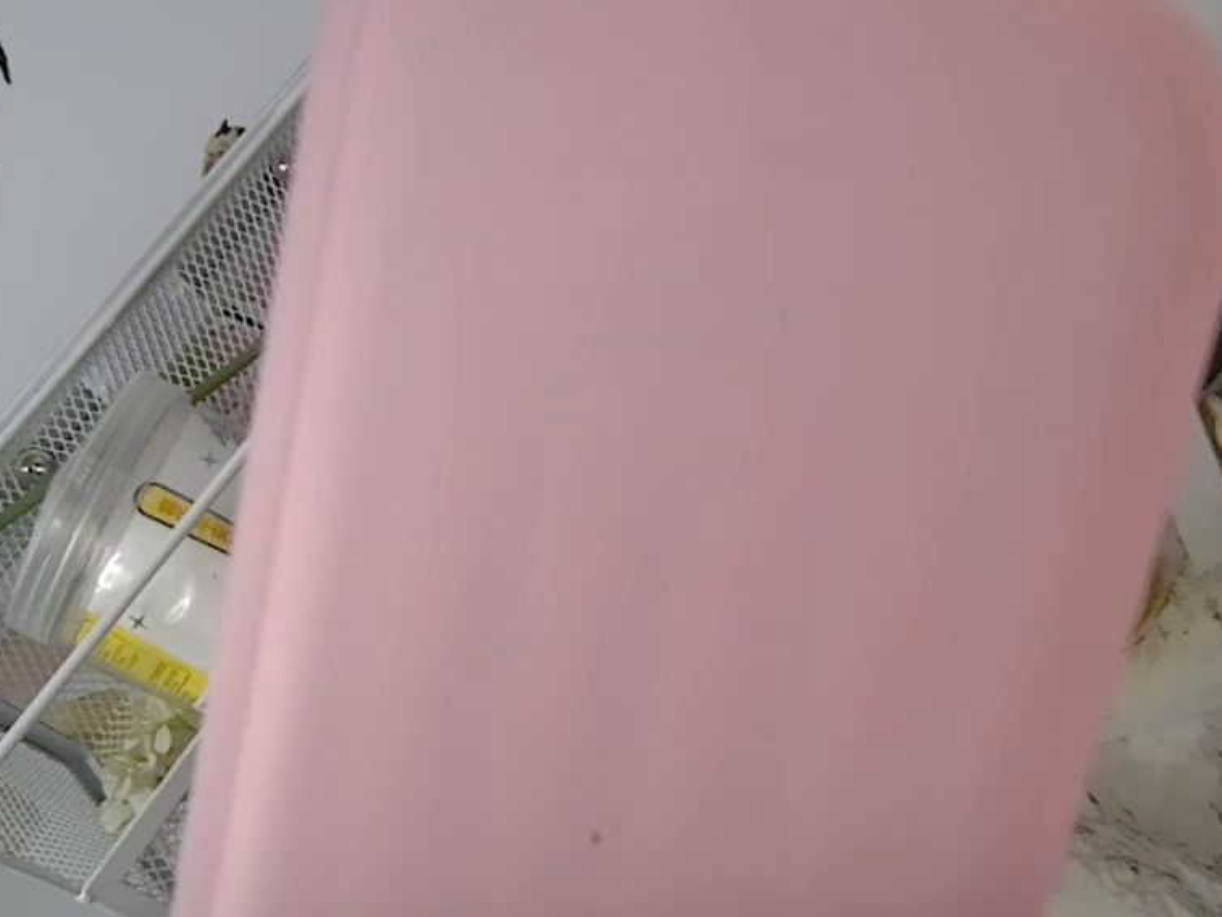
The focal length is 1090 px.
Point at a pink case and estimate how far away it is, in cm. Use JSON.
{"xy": [762, 233], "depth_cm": 8.1}
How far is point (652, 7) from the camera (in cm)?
7.8
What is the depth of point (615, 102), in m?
0.079
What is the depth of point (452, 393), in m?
0.083
